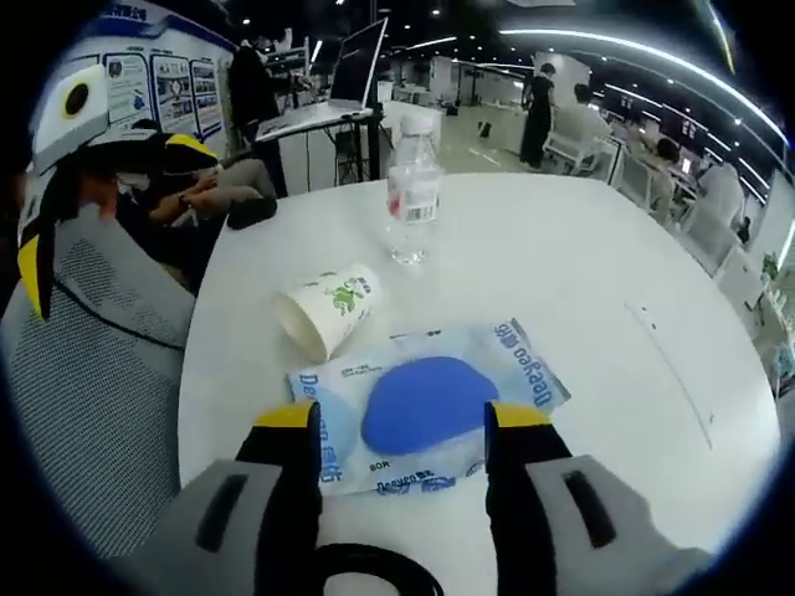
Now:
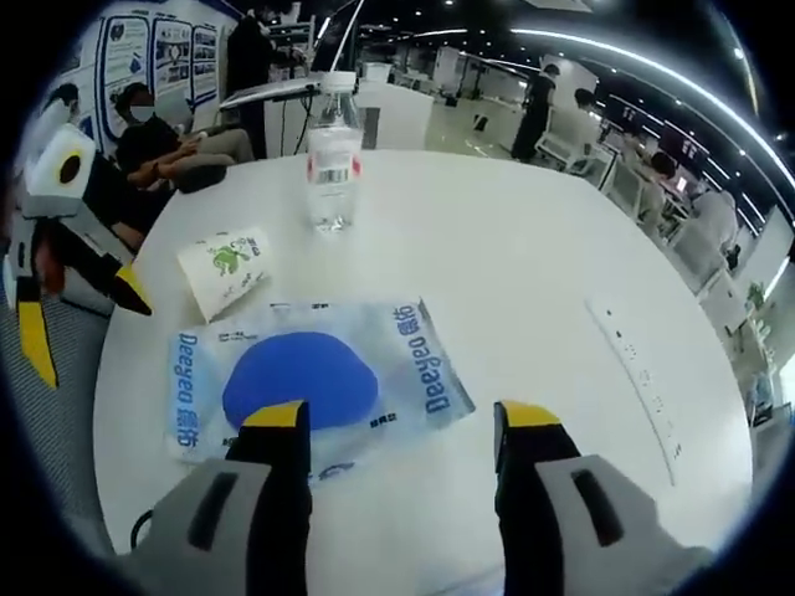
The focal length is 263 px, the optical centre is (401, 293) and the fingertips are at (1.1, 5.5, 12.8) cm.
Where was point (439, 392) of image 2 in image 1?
[543, 389]
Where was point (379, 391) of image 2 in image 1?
[500, 396]
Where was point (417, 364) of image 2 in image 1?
[525, 369]
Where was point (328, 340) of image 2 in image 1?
[451, 362]
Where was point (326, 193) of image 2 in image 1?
[412, 228]
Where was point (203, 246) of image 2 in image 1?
[316, 288]
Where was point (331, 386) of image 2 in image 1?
[459, 400]
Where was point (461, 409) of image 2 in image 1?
[560, 399]
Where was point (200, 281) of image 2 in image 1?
[323, 322]
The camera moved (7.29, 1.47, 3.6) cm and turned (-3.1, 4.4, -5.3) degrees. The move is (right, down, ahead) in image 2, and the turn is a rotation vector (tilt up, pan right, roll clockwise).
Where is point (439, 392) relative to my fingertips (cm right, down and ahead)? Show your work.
Same point in image 1: (543, 389)
Lens distortion: too large to triangulate
Depth ≈ 16.7 cm
Right of the camera ≈ 2.5 cm
Down from the camera ≈ 6.7 cm
From the fingertips = (right, down, depth) - fingertips = (2.5, 6.7, 16.7) - (1.1, 5.5, 12.8) = (1.4, 1.2, 3.9) cm
Between the fingers? no
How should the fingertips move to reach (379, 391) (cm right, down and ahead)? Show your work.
Same point in image 1: (500, 396)
Lens distortion: too large to triangulate
Depth ≈ 16.6 cm
Right of the camera ≈ -1.5 cm
Down from the camera ≈ 6.6 cm
From the fingertips = (right, down, depth) - fingertips = (-1.5, 6.6, 16.6) - (1.1, 5.5, 12.8) = (-2.6, 1.1, 3.8) cm
Between the fingers? no
